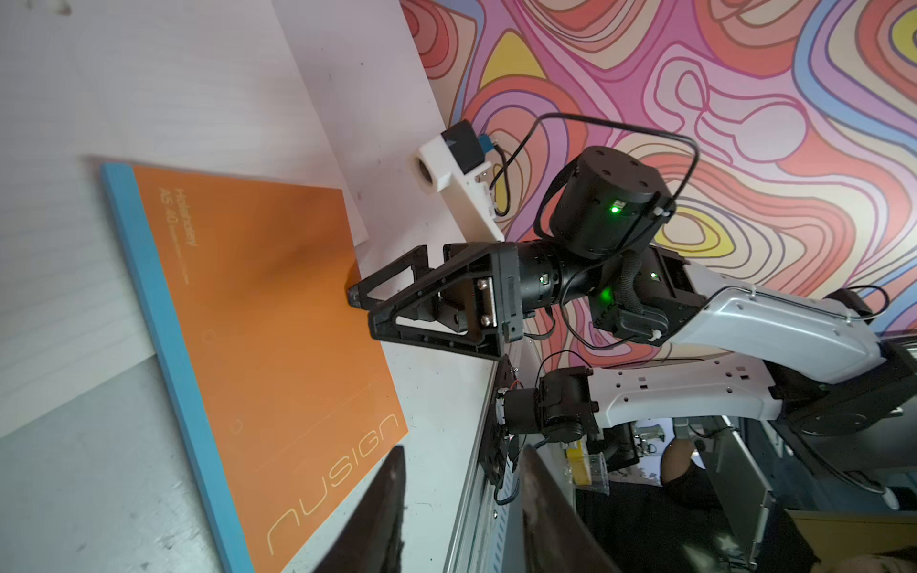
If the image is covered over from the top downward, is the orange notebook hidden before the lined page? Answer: no
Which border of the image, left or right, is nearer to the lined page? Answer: left
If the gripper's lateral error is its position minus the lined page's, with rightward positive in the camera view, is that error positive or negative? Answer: positive
